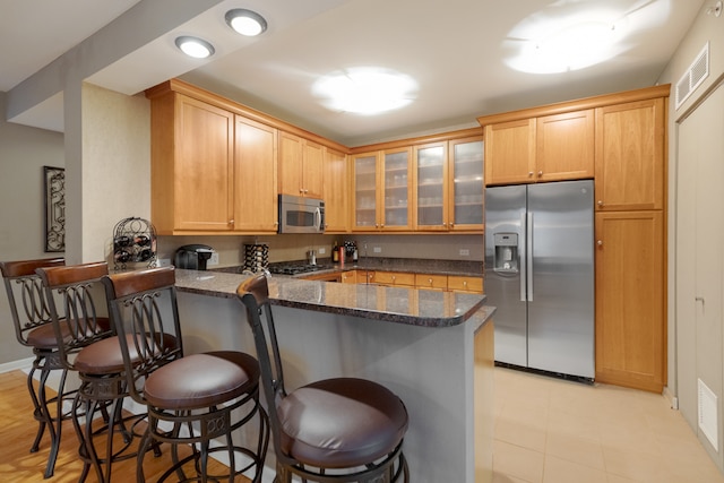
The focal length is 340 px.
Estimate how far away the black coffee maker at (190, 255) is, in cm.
288.3
